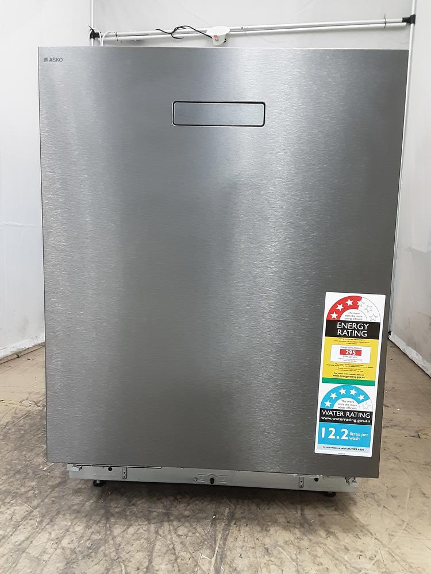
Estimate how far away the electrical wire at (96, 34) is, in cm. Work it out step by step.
Edges: (93, 27), (93, 46)
Real size: about 10.1 cm
Apparent size = 46 - 27 = 19 px
Focal length: about 460 px
Depth = focal length * real size / apparent size = 460 * 10.1 / 19 = 244.5 cm
